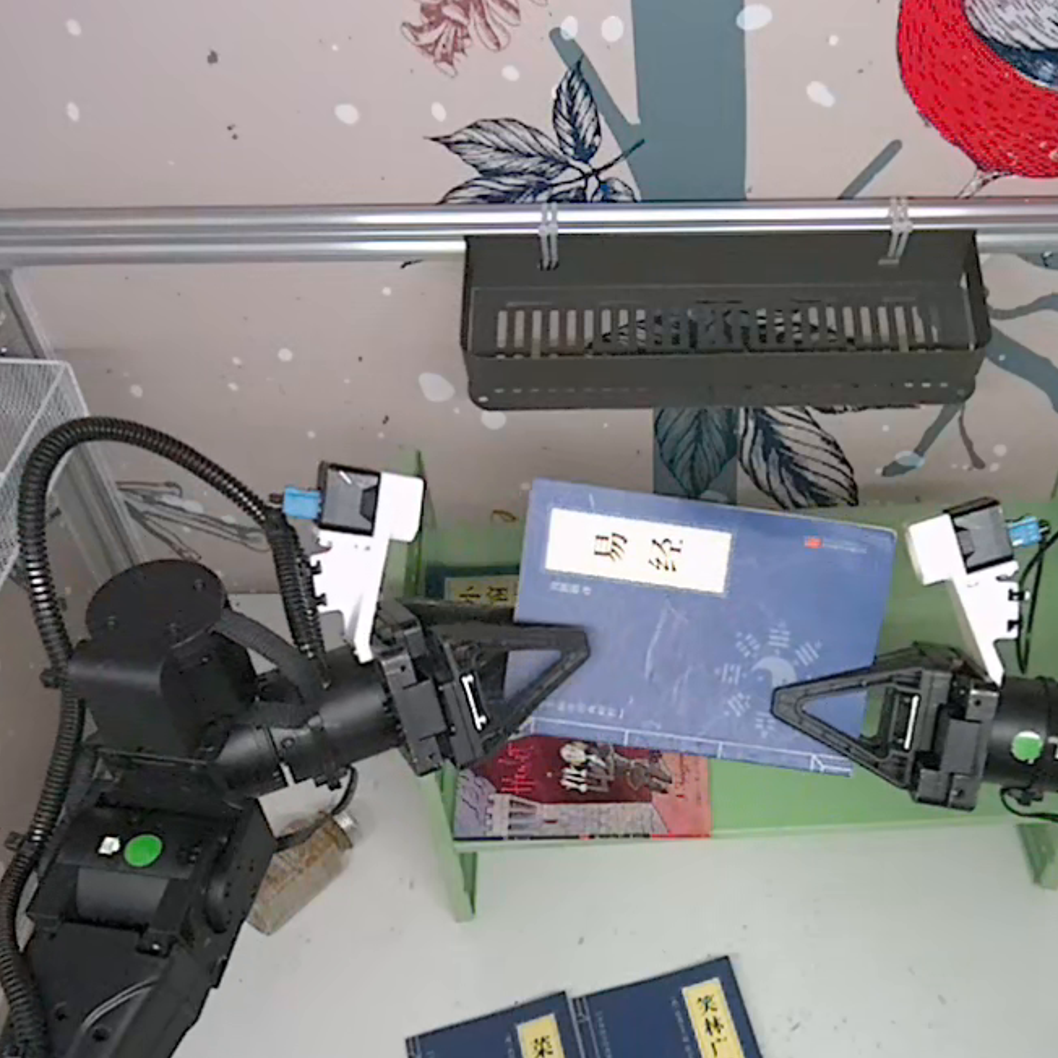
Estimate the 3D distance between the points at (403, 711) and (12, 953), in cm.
18.6
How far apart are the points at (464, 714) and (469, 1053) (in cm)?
45.0
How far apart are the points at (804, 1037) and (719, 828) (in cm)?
18.3
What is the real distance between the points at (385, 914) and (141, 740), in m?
0.525
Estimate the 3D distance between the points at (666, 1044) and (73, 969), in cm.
53.0
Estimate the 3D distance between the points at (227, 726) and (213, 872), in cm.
6.5
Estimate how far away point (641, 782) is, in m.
0.921
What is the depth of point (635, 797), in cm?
91.5
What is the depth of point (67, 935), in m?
0.479
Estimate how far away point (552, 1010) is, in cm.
92.2
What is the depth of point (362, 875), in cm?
102.1
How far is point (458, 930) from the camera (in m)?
0.985
